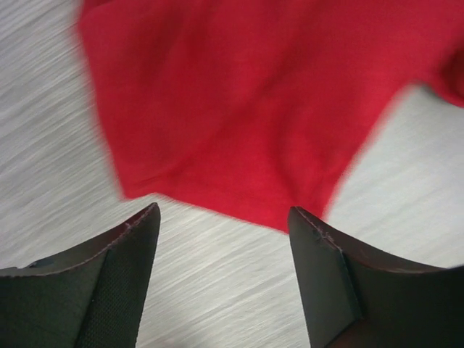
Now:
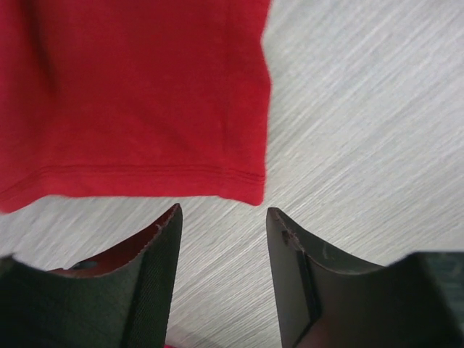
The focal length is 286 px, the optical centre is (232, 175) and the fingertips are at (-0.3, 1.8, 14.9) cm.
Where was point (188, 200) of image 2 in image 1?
[259, 228]
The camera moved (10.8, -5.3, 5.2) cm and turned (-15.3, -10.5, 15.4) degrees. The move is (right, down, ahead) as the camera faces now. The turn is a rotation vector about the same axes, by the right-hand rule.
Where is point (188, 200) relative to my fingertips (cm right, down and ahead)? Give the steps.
Match in image 1: (259, 228)
Lens distortion: small
Without the rotation = (259, 228) rotated by (15.3, 10.5, -15.4) degrees = (316, 136)
Shift in x = 316 - 188 = 128 px
Pixels from centre = 316 - 232 = 84 px
Depth = (focal length * move right - pixels from centre * move ahead) / shift = (286 * 10.8 - 84 * 5.2) / 128 = (3088.8 - 436.8) / 128 = 2652 / 128 = 20.7 cm
Right of the camera = (x - centre x) * depth / focal length = (188 - 232) * 20.7 / 286 = -3.2 cm
Down from the camera = (y - centre y) * depth / focal length = (200 - 175) * 20.7 / 286 = 1.8 cm
Offset = (right, down, depth) - fingertips = (-3.2, 1.8, 20.7) - (-0.3, 1.8, 14.9) = (-2.9, 0.0, 5.8) cm
Between the fingers? no
